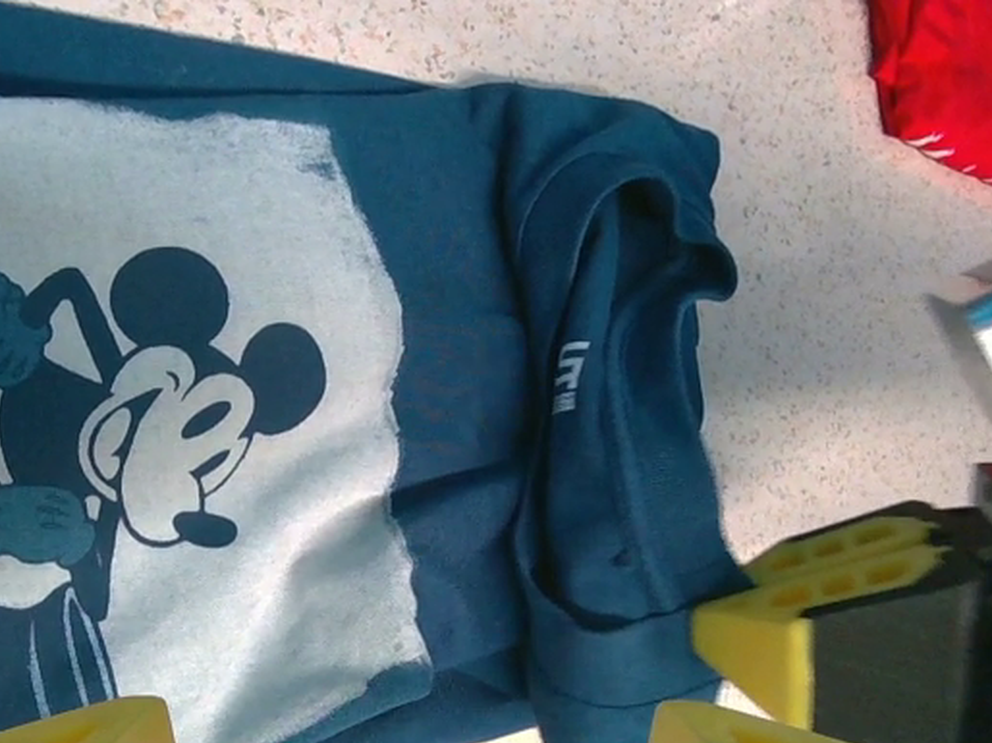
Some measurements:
(1) If the ribbed collar at pixel (x=622, y=290) tows the cartoon mouse at pixel (x=101, y=406) behind it, which way is the pair heading in the image, left or right?
Solution: Right.
(2) Suppose the ribbed collar at pixel (x=622, y=290) leans over sideways onto the cartoon mouse at pixel (x=101, y=406). Which side of the ribbed collar at pixel (x=622, y=290) should be propped, right or left, camera's view?
Solution: Left.
